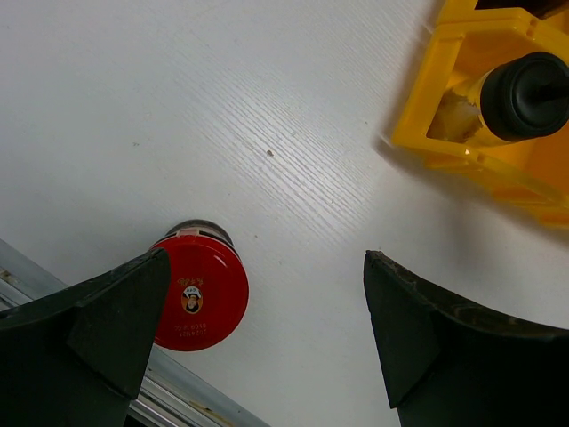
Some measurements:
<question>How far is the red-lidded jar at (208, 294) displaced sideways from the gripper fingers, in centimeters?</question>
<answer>Left 3.3 centimeters</answer>
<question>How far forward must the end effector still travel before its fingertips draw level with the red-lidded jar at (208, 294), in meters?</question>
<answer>0.007 meters</answer>
